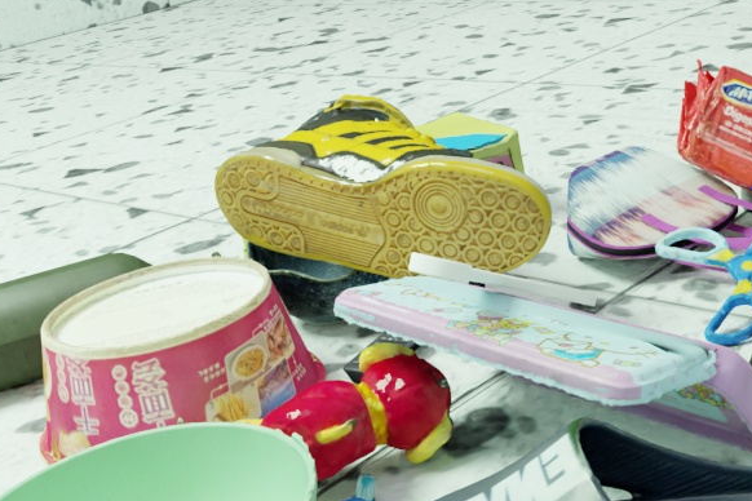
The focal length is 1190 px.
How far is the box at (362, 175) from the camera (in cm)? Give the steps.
Edges: (218, 167), (547, 240)
Actual span across the line of sight ≈ 27.5 cm
Span in pixels = √((547 − 218)² + (240 − 167)²) = 337 px
Depth = focal length × actual span ÷ span in pixels = 1190 × 27.5 ÷ 337 = 97.1 cm
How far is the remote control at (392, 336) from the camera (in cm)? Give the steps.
Edges: (347, 376), (433, 347)
Actual span across the line of sight ≈ 6.0 cm
Span in pixels = √((433 − 347)² + (376 − 347)²) = 91 px
Depth = focal length × actual span ÷ span in pixels = 1190 × 6.0 ÷ 91 = 78.5 cm
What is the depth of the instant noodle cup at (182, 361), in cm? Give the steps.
Edges: (40, 438), (325, 375)
Actual span across the line of sight ≈ 17.9 cm
Span in pixels = √((325 − 40)² + (438 − 375)²) = 292 px
Depth = focal length × actual span ÷ span in pixels = 1190 × 17.9 ÷ 292 = 72.9 cm
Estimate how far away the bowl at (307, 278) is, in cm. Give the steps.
Edges: (246, 244), (385, 279)
Actual span across the line of sight ≈ 10.1 cm
Span in pixels = √((385 − 246)² + (279 − 244)²) = 143 px
Depth = focal length × actual span ÷ span in pixels = 1190 × 10.1 ÷ 143 = 84.0 cm
